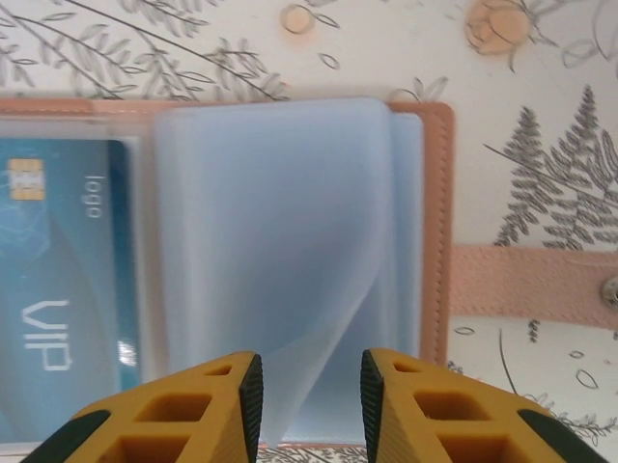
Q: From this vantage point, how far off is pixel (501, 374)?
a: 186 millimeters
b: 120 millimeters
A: b
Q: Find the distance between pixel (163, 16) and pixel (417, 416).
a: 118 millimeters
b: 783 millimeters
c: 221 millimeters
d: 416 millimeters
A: a
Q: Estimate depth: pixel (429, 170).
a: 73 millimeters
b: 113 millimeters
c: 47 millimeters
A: b
